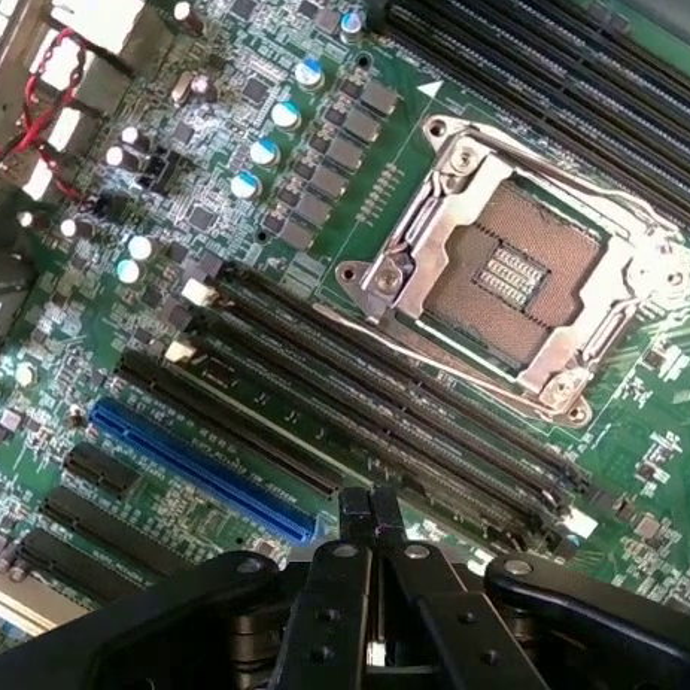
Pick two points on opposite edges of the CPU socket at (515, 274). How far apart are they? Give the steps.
True size ≈ 7.3 cm
Edges: (462, 367), (573, 174)
Size in the image = sqrt((573 - 462)^2 + (367 - 174)^2) = 223 px
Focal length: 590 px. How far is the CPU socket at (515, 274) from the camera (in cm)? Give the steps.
Depth = focal length * true size / size in the image = 590 * 7.3 / 223 = 19.3 cm
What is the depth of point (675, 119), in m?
0.185
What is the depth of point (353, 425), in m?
0.208
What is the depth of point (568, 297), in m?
0.197
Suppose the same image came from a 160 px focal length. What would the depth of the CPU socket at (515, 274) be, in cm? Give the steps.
Depth = focal length * true size / size in the image = 160 * 7.3 / 223 = 5.2 cm
